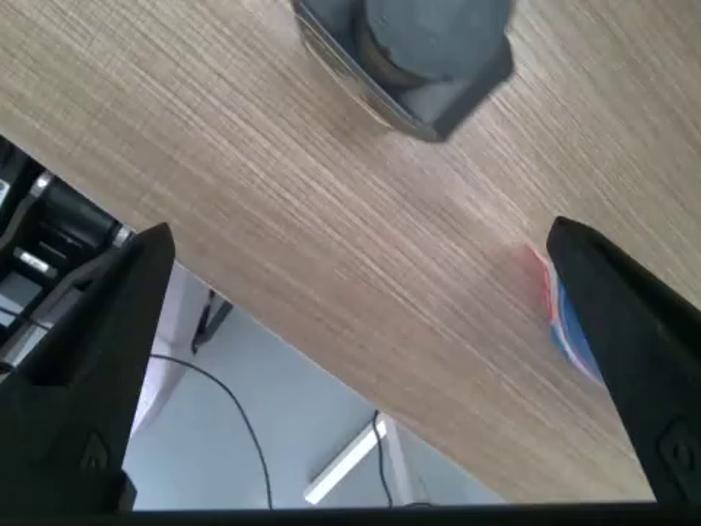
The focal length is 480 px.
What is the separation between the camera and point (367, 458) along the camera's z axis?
123.8 cm

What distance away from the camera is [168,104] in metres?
0.227

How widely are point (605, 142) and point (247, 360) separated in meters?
1.030

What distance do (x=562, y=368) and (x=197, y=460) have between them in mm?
1169

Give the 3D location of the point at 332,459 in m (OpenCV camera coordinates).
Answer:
(-0.048, 0.519, 1.257)

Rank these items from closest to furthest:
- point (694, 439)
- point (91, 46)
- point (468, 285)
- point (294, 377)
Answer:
point (694, 439) → point (91, 46) → point (468, 285) → point (294, 377)

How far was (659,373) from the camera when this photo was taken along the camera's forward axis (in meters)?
0.083

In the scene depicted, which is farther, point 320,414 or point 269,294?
point 320,414

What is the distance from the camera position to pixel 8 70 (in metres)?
0.216

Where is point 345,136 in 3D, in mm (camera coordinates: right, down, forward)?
(-2, -63, 238)

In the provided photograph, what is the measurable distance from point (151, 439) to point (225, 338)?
34.4 cm

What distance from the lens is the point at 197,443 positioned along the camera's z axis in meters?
1.219

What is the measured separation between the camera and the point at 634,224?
266 mm

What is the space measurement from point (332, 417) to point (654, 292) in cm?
121.4

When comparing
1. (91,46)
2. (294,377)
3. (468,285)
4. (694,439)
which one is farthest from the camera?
(294,377)

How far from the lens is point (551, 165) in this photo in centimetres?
25.2

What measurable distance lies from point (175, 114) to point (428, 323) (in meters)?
0.175

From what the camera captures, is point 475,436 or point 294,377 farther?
point 294,377

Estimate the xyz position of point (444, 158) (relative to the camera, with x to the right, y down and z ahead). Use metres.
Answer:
(0.048, -0.054, 0.246)

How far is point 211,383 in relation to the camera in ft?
3.837

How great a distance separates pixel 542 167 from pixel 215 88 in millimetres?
170

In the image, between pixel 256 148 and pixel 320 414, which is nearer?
pixel 256 148

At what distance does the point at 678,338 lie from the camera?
82mm
